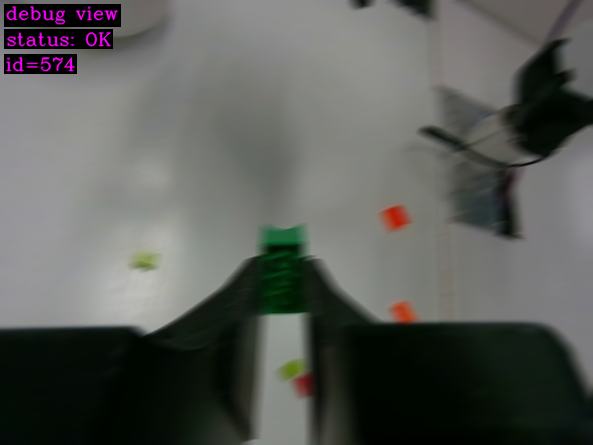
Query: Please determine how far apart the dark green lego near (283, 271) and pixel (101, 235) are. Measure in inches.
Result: Close to 8.3 inches.
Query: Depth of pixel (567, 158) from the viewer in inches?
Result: 23.3 inches, roughly.
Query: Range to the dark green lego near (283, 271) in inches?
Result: The camera is 5.4 inches from the dark green lego near (283, 271).
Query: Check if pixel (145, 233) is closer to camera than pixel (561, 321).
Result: yep
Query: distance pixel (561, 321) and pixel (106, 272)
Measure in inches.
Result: ~20.9 inches
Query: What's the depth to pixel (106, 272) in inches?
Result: That's 11.0 inches.
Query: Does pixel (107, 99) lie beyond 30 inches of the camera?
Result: nope
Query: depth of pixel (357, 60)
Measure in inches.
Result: I'd say 18.3 inches.
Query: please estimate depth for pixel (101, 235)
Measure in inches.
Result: Somewhere near 11.2 inches.
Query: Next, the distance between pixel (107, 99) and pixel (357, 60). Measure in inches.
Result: 11.8 inches or so.
